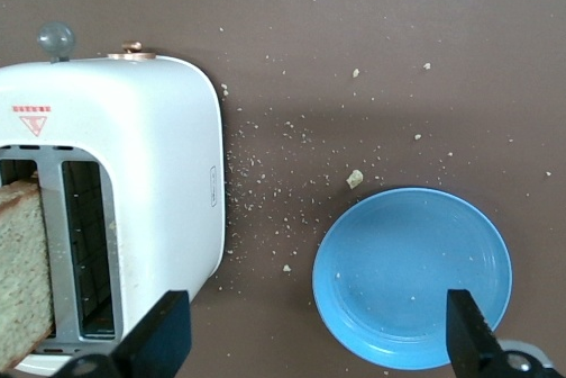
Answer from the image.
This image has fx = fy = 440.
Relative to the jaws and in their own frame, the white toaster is 0.123 m left, 0.040 m up and 0.121 m forward.
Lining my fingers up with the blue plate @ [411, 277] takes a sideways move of 0.076 m right.
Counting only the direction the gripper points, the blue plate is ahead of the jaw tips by 0.278 m.
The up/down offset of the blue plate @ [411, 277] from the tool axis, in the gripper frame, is 0.111 m down.
